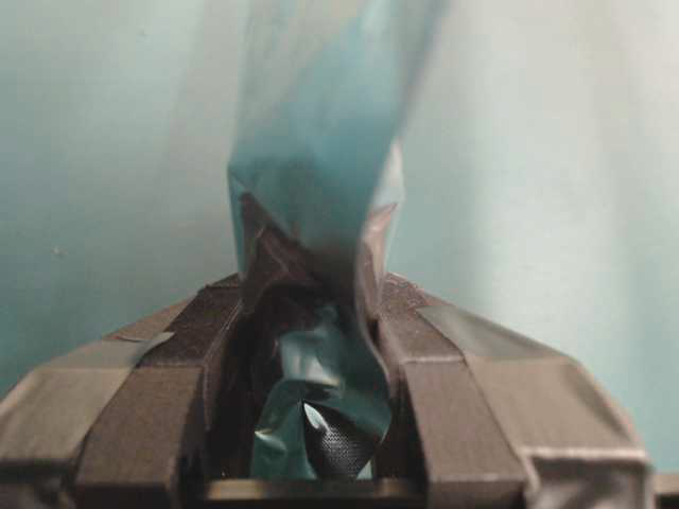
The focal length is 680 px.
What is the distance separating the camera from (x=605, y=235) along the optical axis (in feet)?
0.50

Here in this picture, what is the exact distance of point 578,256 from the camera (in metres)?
0.15

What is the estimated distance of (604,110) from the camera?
6.18 inches
